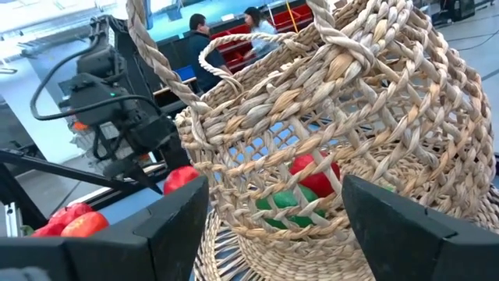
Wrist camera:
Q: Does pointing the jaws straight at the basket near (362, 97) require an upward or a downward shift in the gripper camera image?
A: up
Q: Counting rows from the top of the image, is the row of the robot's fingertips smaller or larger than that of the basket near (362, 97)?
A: larger
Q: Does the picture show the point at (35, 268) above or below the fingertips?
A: below
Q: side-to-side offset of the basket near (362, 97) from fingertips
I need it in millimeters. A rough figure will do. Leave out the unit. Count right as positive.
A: 57
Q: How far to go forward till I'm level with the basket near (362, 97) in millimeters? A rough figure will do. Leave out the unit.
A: 57
